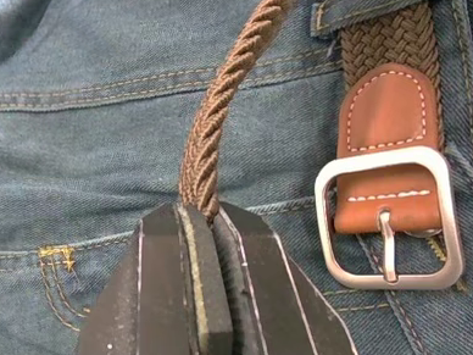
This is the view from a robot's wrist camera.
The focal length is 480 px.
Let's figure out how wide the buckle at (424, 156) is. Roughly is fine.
39 millimetres
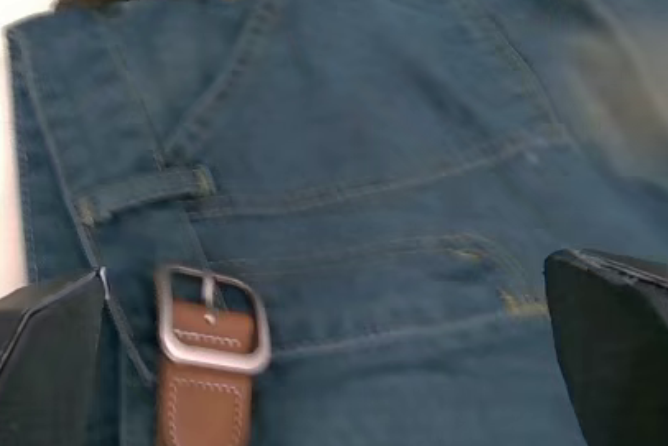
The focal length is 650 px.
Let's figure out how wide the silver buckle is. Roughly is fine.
38 millimetres
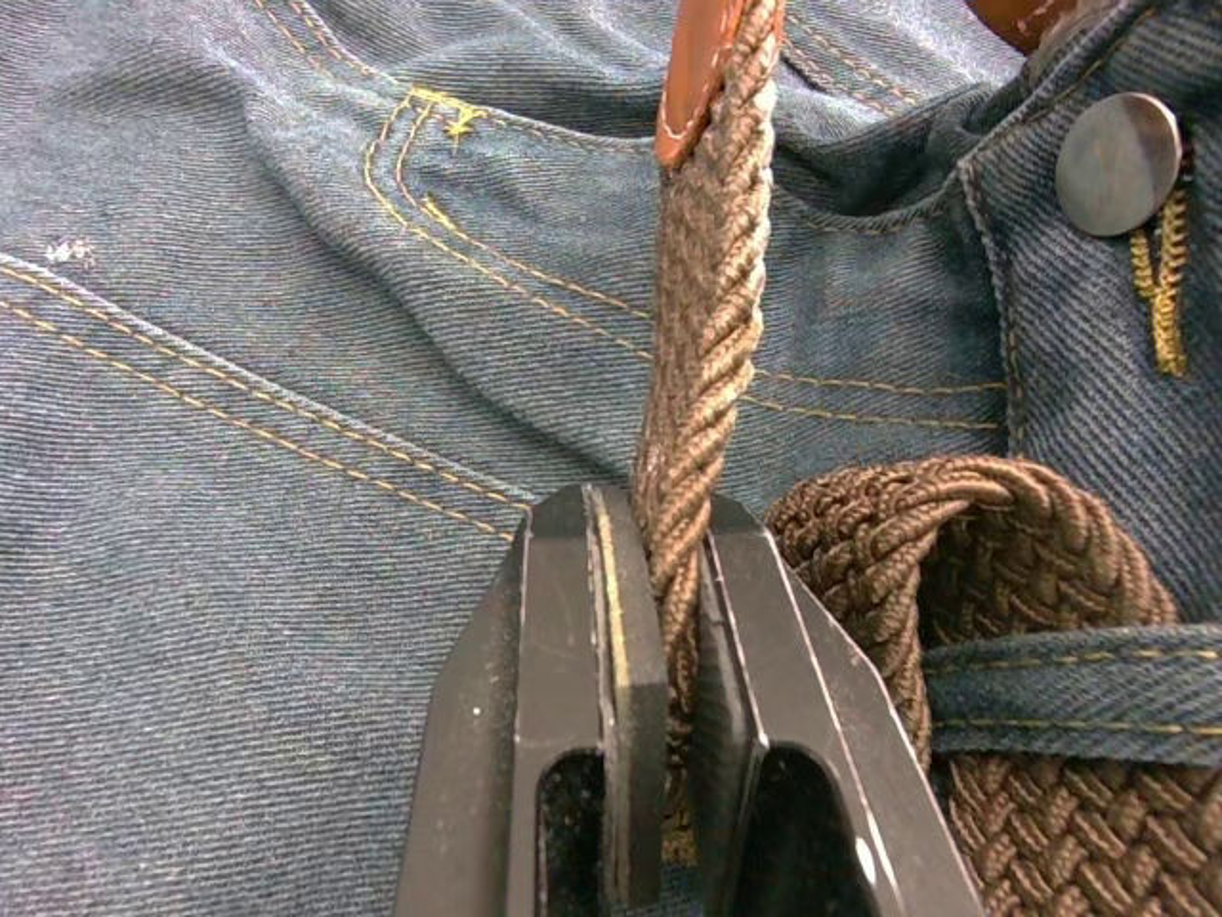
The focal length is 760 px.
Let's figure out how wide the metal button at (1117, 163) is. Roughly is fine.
15 millimetres
